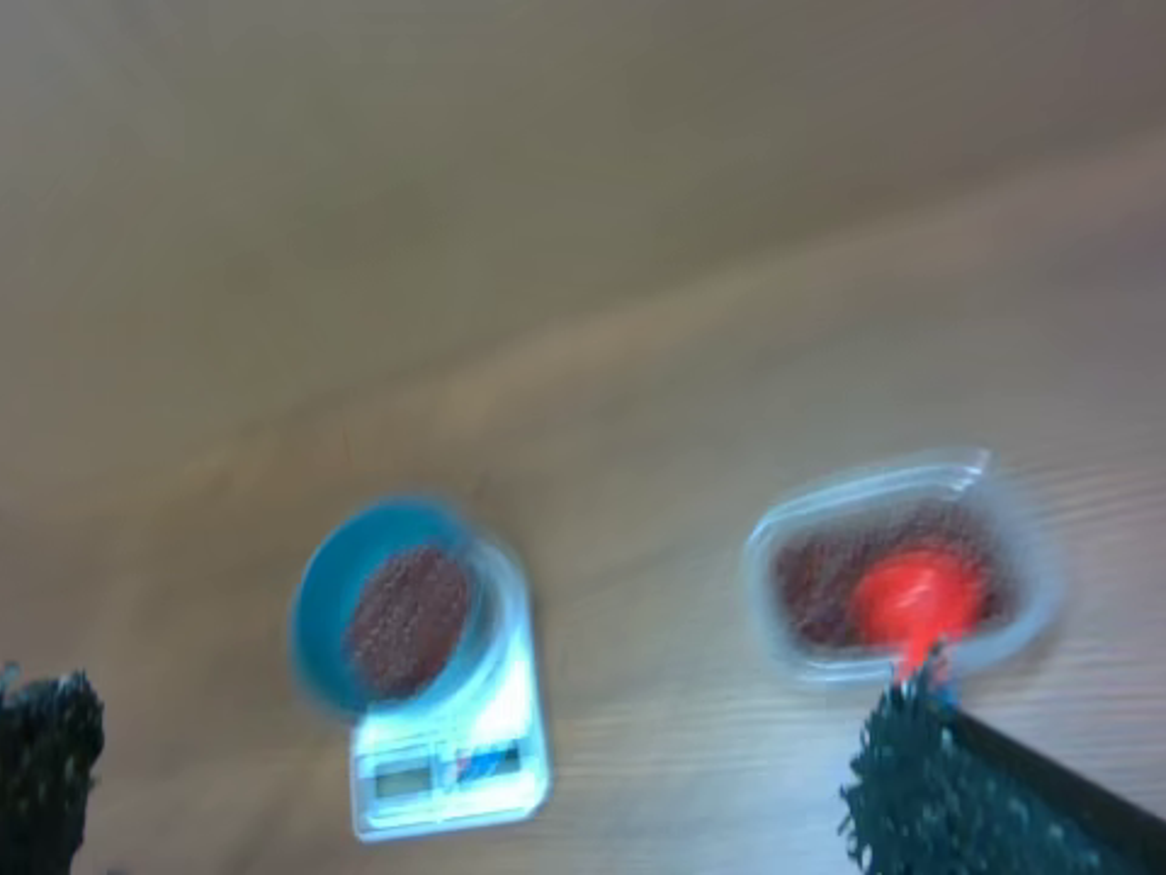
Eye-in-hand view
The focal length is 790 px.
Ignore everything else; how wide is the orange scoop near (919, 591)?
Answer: Approximately 3.0 inches.
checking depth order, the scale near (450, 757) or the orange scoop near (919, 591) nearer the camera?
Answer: The orange scoop is nearer the lens.
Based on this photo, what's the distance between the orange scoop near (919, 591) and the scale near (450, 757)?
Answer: Around 13.7 inches, point to point.
